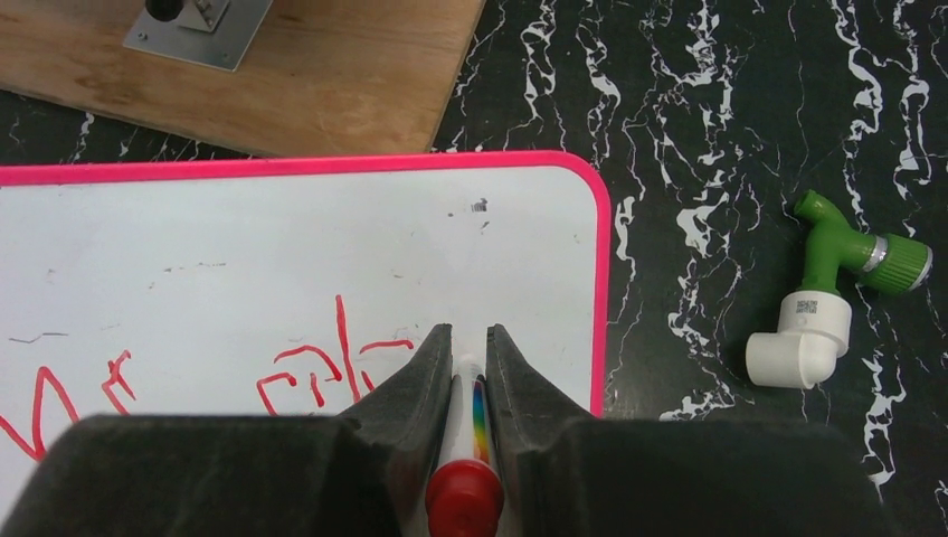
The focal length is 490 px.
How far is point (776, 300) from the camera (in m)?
0.34
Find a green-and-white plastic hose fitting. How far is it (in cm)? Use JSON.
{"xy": [792, 357], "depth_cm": 28.6}
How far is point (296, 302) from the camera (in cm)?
17.3
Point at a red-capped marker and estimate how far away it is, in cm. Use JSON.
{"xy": [465, 489], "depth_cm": 7.6}
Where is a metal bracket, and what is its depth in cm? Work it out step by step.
Position in the image: (206, 38)
Opposite edges: (126, 35), (253, 35)
Apparent size = 253 - 126 = 127 px
Actual size: about 10.4 cm
Distance = focal length * actual size / apparent size = 490 * 10.4 / 127 = 40.1 cm
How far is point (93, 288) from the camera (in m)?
0.16
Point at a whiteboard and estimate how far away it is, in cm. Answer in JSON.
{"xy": [225, 288], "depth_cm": 16.7}
